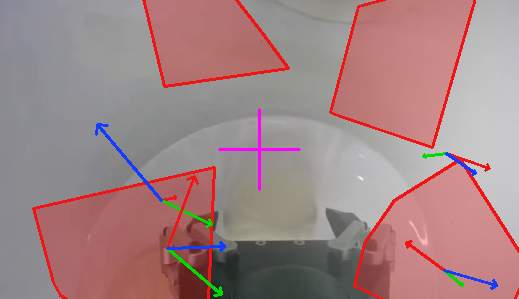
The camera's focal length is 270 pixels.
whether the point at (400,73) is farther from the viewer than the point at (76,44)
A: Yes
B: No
A: Yes
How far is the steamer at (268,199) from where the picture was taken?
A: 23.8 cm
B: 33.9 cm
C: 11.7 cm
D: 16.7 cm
A: 23.8 cm
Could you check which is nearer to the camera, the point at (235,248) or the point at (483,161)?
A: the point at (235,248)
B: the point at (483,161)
A: the point at (235,248)
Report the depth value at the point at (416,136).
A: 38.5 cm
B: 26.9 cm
B: 26.9 cm
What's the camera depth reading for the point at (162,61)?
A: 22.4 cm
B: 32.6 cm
A: 22.4 cm
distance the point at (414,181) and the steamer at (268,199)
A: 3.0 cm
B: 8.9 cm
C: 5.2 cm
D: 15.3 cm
D: 15.3 cm
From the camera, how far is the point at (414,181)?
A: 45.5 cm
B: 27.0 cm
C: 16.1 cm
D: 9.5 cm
B: 27.0 cm
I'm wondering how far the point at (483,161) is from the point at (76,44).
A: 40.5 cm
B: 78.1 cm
A: 40.5 cm
